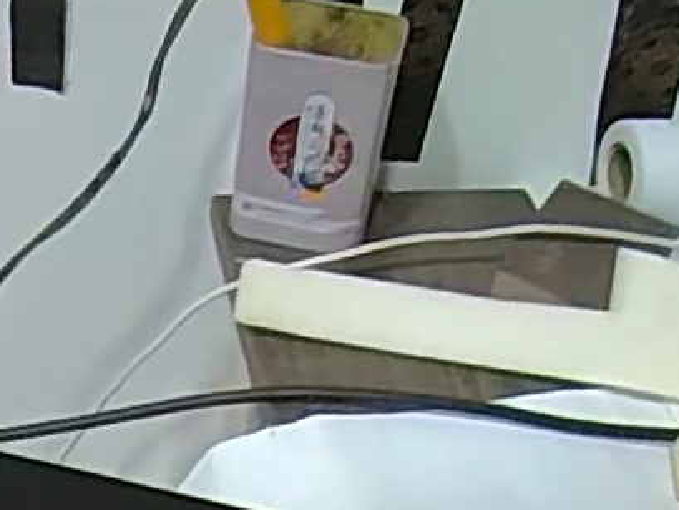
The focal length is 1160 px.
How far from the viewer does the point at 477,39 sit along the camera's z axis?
2.103ft

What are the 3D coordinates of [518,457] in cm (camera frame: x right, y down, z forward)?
(7.9, 9.0, 52.2)

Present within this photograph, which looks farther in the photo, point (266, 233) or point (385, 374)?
point (266, 233)

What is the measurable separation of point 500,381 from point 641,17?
0.230m

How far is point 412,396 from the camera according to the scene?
0.534 meters

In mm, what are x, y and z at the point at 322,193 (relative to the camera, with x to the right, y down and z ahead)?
(-9, -31, 592)

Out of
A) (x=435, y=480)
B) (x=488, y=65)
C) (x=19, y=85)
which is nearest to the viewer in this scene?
(x=435, y=480)

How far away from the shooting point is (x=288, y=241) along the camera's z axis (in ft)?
2.000

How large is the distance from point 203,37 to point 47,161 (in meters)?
0.119

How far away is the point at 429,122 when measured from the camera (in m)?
0.665

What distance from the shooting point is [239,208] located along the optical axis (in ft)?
1.996

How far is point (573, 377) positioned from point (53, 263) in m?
0.381

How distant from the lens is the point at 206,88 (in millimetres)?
613

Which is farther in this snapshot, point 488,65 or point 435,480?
point 488,65

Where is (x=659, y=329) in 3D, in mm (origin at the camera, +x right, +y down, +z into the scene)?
(149, 35, 556)

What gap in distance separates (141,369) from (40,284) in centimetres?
11.8

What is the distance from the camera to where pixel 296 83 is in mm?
546

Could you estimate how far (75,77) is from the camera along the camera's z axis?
601 millimetres

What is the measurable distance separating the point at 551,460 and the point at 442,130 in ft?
0.725

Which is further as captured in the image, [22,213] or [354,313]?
[22,213]

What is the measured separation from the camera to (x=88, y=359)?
822mm

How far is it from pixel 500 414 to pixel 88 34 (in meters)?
0.281

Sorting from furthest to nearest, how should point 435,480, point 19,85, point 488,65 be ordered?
point 488,65, point 19,85, point 435,480
